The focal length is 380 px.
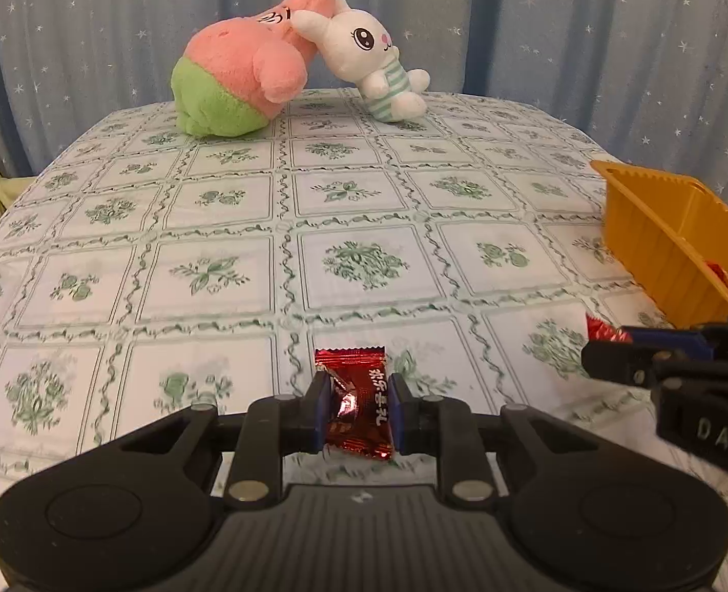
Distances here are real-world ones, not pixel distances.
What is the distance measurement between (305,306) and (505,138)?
0.380 m

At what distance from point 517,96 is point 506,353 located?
689mm

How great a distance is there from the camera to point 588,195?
1.147ft

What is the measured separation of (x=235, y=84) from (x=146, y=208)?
150 mm

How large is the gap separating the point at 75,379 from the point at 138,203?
6.83 inches

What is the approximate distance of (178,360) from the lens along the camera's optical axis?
0.179 m

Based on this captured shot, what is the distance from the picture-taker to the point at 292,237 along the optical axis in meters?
0.256

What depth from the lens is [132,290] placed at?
0.686ft

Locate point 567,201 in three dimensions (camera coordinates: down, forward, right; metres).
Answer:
(-0.092, 0.330, 0.199)

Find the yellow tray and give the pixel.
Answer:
(642, 229)

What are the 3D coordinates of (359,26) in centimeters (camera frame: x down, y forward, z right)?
(-30.2, 35.5, -0.4)

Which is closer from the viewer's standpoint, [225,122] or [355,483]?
[355,483]

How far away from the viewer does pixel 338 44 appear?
35.1cm

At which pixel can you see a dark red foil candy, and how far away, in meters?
[358,404], 0.148 meters

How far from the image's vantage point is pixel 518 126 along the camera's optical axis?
497mm

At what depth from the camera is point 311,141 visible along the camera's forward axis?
37.7cm

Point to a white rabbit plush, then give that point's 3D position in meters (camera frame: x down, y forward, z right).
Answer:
(371, 56), at (-0.268, 0.370, 0.009)

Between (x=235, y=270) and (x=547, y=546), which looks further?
(x=235, y=270)

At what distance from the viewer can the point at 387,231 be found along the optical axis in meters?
0.269

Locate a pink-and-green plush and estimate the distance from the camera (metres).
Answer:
(237,77), 0.312 metres

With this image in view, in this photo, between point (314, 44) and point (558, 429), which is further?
point (314, 44)
